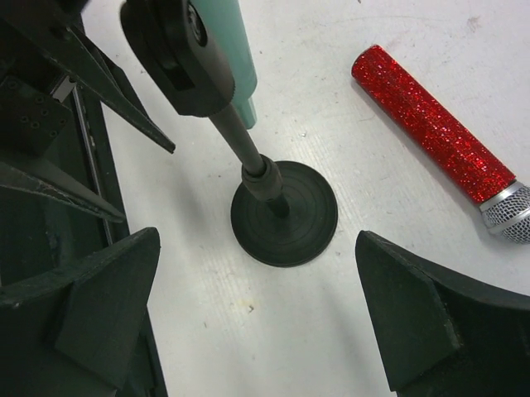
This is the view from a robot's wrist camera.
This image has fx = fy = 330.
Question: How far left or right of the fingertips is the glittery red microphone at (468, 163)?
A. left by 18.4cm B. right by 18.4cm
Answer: B

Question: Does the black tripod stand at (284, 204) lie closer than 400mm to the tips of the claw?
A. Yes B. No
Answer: A

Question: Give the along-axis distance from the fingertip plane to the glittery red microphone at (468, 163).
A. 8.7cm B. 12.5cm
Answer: B

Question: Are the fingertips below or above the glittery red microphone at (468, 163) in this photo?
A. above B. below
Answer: B

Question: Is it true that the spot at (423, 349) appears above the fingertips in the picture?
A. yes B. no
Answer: B

